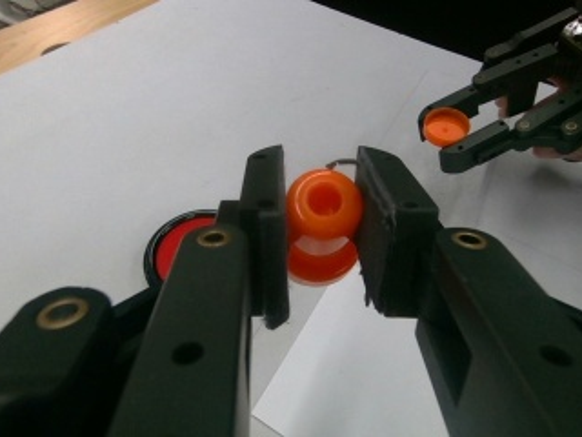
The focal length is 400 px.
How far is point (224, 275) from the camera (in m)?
0.064
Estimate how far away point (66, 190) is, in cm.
25.6
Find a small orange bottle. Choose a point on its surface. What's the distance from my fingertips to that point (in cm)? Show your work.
Where the fingertips would meet: at (310, 201), depth ≈ 10.8 cm
Small orange bottle: at (322, 193), depth ≈ 10.3 cm
Ahead = object depth − fingertip depth = 10.3 − 10.8 = -0.5 cm
Right of the fingertips ≈ 0.3 cm
Down from the fingertips ≈ -0.2 cm
Total distance = √(ahead² + right² + down²) = √((-0.5)² + 0.3² + (-0.2)²) = 0.6 cm
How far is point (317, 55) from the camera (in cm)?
40.8
